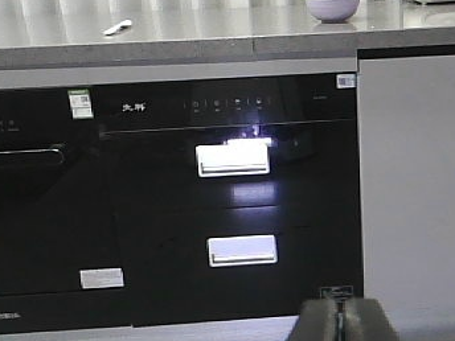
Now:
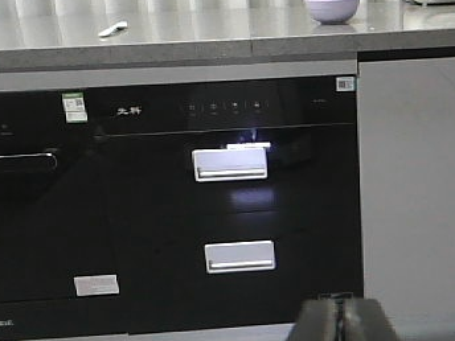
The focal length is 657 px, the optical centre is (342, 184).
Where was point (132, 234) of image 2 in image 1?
[137, 229]
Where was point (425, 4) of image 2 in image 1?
[424, 3]
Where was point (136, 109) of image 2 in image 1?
[141, 105]
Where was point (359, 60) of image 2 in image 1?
[359, 57]
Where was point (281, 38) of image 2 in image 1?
[282, 37]
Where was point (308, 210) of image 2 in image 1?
[309, 205]
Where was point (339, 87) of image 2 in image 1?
[339, 84]
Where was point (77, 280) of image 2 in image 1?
[82, 274]
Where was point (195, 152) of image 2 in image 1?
[198, 148]
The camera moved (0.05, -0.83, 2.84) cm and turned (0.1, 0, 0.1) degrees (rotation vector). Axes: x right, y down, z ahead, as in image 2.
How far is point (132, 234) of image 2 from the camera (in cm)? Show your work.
Same point in image 1: (137, 229)
Lens distortion: small
With the camera's turn undone = (137, 229) rotated by (-0.1, 0, -0.1) degrees = (137, 231)
Shift in x = 137 - 132 = 5 px, too small to triangulate
Depth by eye ≈ 153.7 cm
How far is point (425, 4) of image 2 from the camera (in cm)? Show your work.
Same point in image 1: (424, 3)
Lens distortion: small
With the camera's turn undone = (424, 3) rotated by (-0.1, 0, -0.1) degrees = (424, 4)
Shift in x = 424 - 425 = -1 px, too small to triangulate
Depth by eye ≈ 181.7 cm
